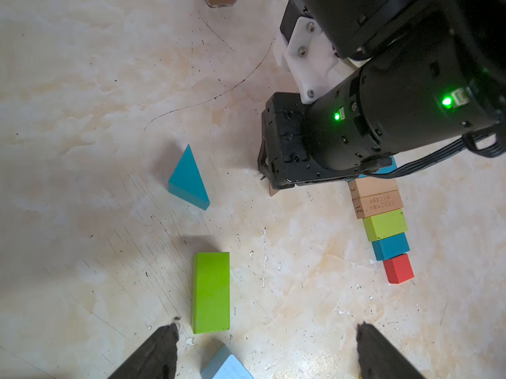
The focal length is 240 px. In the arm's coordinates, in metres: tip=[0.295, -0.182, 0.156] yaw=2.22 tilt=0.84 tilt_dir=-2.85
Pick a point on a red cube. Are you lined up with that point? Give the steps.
Red cube: pixel (398, 269)
Where the gripper would land, going straight down: (211, 311)
Gap right in the picture ≈ 0.236 m
Gap up in the picture ≈ 0.037 m
Picture right, in the arm's axes = (cos(yaw), sin(yaw)) = (cos(2.22), sin(2.22)) = (-0.605, 0.797)
Picture up, in the arm's axes = (-sin(yaw), cos(yaw)) = (-0.797, -0.605)
Move = gap right × picture right + gap up × picture up = 0.236 × (-0.605, 0.797) + 0.037 × (-0.797, -0.605) = (-0.172, 0.166) m
Target = tip + move = (0.295, -0.182) + (-0.172, 0.166) = (0.123, -0.016) m
Length of the move = √((-0.172)² + 0.166²) = 0.239 m
Lined up (within 0.02 m)? 0.239 ≥ 0.02, so no
